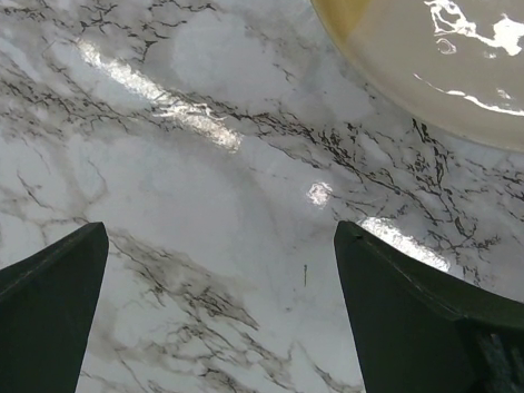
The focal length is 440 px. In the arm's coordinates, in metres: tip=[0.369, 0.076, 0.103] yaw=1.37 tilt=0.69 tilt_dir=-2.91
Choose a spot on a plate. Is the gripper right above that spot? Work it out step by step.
Plate: pixel (454, 5)
Where the gripper would land: (279, 172)
Offset right in the image ≈ 0.076 m
Offset up in the image ≈ 0.079 m
Image right, in the arm's axes = (cos(yaw), sin(yaw)) = (cos(1.37), sin(1.37)) = (0.199, 0.980)
Image up, in the arm's axes = (-sin(yaw), cos(yaw)) = (-0.980, 0.199)
Move = offset right × image right + offset up × image up = 0.076 × (0.199, 0.980) + 0.079 × (-0.980, 0.199) = (-0.062, 0.090) m
Target = tip + move = (0.369, 0.076) + (-0.062, 0.090) = (0.307, 0.166) m
Distance to move = √((-0.062)² + 0.090²) = 0.109 m
Lined up (within 0.02 m)? 0.109 ≥ 0.02, so no
